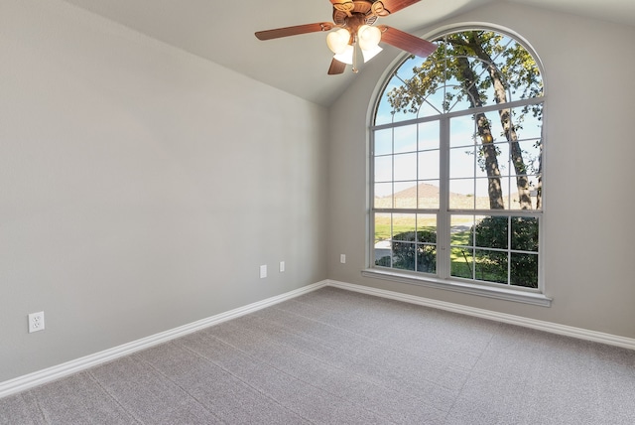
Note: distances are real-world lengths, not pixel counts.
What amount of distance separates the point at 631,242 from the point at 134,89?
403 centimetres

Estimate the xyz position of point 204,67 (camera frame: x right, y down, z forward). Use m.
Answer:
(-1.01, -1.31, 2.86)

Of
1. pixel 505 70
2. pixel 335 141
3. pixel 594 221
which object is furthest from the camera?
pixel 335 141

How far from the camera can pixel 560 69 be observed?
108 inches

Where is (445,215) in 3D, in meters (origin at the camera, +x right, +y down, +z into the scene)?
(1.41, 0.04, 3.47)

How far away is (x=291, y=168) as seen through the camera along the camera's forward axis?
376cm

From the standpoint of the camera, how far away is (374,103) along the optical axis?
12.9 feet

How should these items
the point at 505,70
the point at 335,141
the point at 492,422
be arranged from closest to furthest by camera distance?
the point at 492,422
the point at 505,70
the point at 335,141

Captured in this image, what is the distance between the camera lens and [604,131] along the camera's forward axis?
258cm

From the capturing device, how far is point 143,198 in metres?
2.50

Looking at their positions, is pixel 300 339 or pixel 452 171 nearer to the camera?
pixel 300 339

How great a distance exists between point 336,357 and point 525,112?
2807mm

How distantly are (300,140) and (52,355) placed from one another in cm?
297

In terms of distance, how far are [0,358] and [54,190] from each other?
3.45 feet

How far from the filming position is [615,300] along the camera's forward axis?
2.57 meters

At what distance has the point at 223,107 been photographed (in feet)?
9.94

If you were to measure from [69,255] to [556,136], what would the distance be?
3930mm

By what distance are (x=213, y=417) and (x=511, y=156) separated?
324 centimetres

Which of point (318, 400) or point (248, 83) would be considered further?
point (248, 83)

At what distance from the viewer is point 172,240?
268 cm

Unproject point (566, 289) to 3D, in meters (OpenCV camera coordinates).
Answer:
(2.16, 0.67, 2.76)

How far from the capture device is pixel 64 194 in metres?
2.12

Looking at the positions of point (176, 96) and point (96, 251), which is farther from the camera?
point (176, 96)
